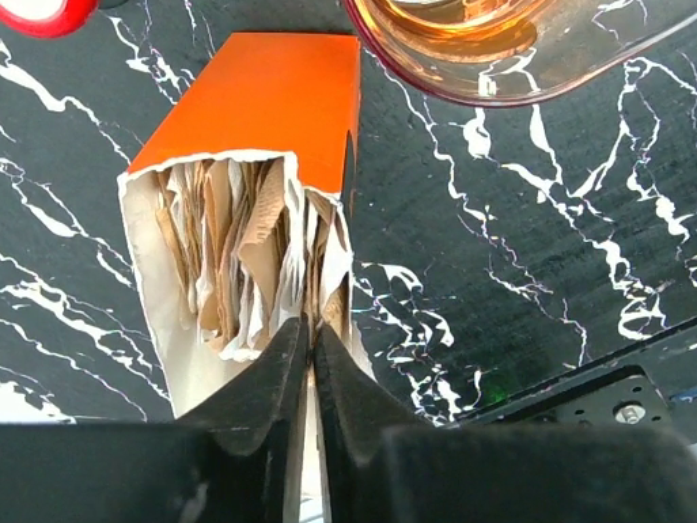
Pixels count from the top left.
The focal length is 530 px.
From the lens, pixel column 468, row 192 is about 10.9 in away.
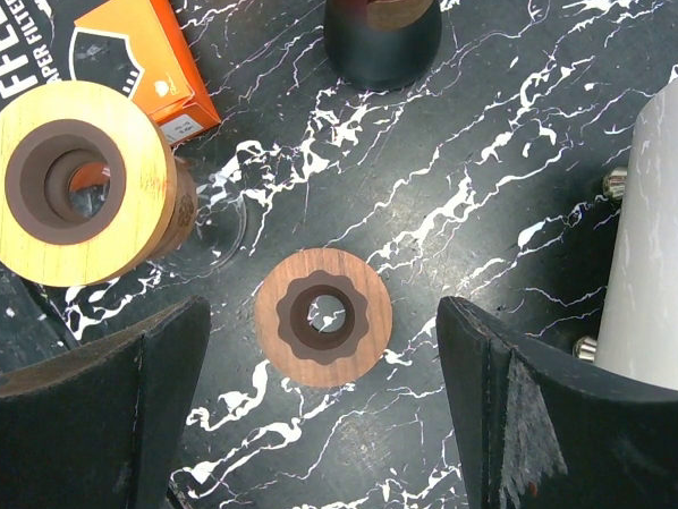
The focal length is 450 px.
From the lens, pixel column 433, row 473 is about 13.2 in away.
